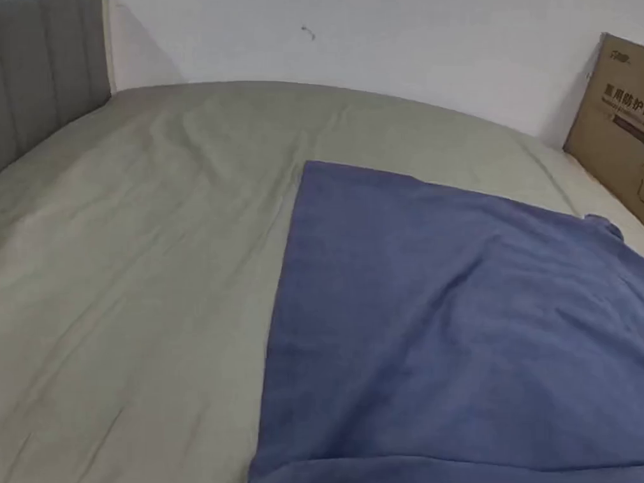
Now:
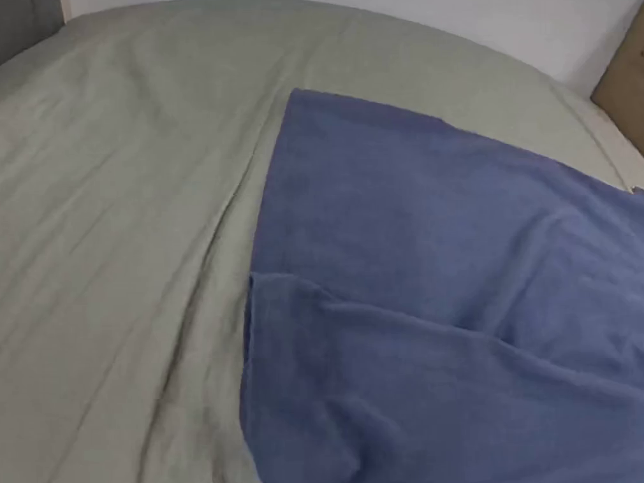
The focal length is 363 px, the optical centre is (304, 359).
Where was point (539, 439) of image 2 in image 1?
[478, 360]
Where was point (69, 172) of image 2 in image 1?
[155, 208]
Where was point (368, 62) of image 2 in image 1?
[362, 137]
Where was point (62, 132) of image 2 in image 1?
[142, 182]
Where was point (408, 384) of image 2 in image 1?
[383, 323]
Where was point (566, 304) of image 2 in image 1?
[502, 288]
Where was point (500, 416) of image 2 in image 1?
[446, 343]
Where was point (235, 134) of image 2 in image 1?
[269, 190]
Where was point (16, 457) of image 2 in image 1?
[129, 360]
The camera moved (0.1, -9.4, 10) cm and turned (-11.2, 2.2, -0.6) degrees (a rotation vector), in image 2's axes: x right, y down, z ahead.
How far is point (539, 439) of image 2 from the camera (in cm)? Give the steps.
Match in image 1: (478, 360)
Lens distortion: too large to triangulate
Depth: about 16.7 cm
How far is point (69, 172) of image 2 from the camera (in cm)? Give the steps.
Match in image 1: (155, 208)
Lens distortion: too large to triangulate
Depth: about 21.4 cm
